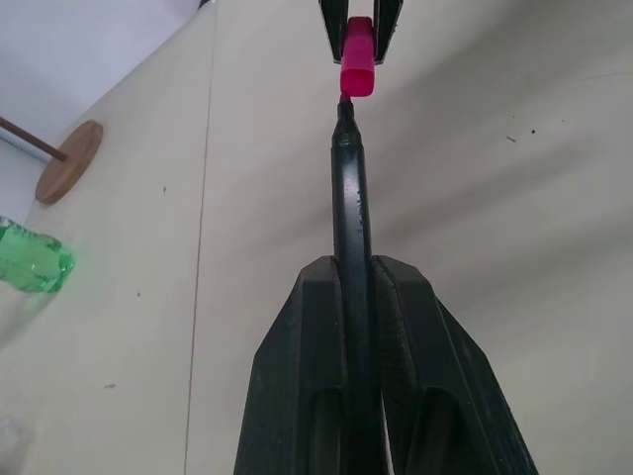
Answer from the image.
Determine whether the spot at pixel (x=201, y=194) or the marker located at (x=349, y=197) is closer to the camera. the marker located at (x=349, y=197)
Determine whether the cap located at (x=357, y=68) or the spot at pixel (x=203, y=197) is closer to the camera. the cap located at (x=357, y=68)
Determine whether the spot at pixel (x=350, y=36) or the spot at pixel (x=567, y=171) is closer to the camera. the spot at pixel (x=350, y=36)
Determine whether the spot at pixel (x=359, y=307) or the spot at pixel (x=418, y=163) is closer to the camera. the spot at pixel (x=359, y=307)
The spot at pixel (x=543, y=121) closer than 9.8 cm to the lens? no
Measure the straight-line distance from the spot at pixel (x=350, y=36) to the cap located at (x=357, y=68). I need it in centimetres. around 1.7 cm
